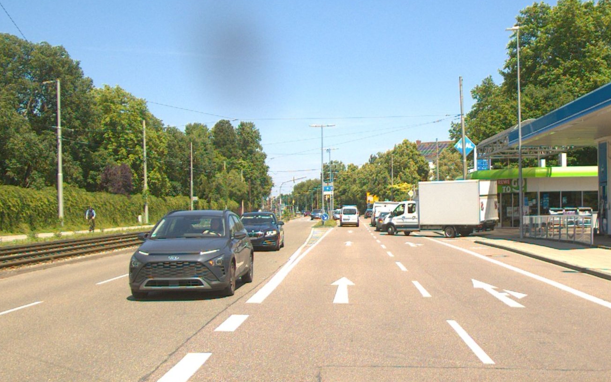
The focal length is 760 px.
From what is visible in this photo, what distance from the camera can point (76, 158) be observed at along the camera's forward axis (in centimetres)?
7836

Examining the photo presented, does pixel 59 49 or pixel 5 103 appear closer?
pixel 5 103

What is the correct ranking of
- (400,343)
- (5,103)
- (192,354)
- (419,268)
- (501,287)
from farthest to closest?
(5,103), (419,268), (501,287), (400,343), (192,354)

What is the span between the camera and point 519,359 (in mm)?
7695

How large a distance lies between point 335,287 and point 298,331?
536 cm

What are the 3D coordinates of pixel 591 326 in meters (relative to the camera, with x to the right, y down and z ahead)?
(3.88, 1.76, 9.99)

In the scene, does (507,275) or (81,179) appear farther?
(81,179)

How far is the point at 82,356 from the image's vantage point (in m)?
8.10

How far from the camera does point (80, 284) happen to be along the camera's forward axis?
1674 cm

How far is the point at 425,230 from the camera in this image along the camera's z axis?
47053 mm

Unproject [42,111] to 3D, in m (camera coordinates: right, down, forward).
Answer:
(-23.43, -6.74, 70.48)

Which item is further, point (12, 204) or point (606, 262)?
point (12, 204)

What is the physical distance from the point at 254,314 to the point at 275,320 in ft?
2.34

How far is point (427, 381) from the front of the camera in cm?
676

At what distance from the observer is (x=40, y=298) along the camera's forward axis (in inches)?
556

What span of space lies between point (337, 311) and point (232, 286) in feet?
8.87

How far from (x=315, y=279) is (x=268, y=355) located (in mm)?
8754

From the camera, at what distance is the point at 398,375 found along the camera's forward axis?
6.91 m

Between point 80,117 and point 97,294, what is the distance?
6329 centimetres

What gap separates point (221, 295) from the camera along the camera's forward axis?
536 inches

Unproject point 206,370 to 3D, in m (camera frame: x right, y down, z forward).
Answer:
(-0.94, 1.62, 7.29)

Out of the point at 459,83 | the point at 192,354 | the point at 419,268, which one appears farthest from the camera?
the point at 459,83

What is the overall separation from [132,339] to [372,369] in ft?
10.8
